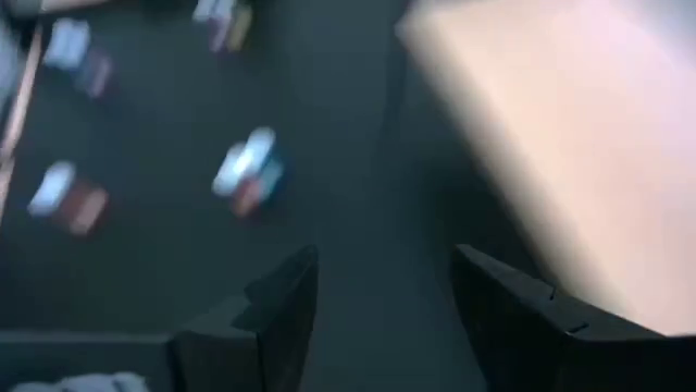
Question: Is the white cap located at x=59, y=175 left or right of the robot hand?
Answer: left

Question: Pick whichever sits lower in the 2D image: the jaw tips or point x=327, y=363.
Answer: point x=327, y=363

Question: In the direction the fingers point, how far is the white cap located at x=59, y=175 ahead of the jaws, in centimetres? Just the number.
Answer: 23.8

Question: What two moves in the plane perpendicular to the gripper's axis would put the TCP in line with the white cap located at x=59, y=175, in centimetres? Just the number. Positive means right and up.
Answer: -30.2, -4.7

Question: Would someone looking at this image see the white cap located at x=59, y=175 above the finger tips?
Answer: yes

